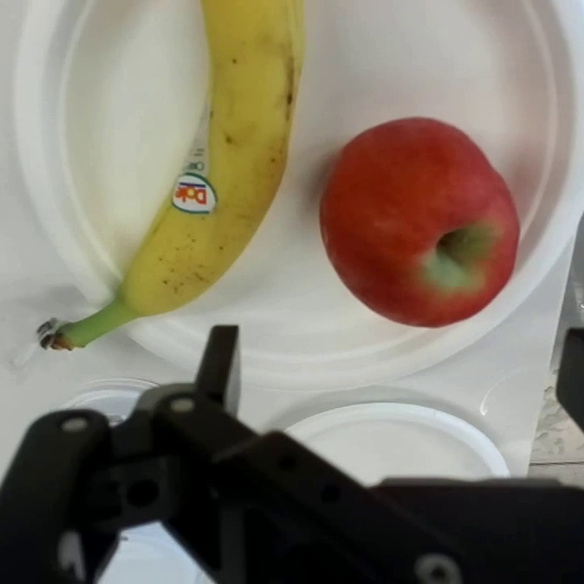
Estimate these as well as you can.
**If the larger round white plate at column 129, row 163 were knocked straight sideways toward the farther of the photo's left and right edges, which edge would it head for, right or left?**
right

**Should a person facing the camera turn right to look at the red apple at column 413, row 219?**
no

**Seen through the front of a slide of this image, which side holds the red apple at column 413, row 219, right or left?**
right

**If you read the photo like a line of Hebrew text, does the smaller flat white plate at column 397, row 441 come before or after the middle?**
before

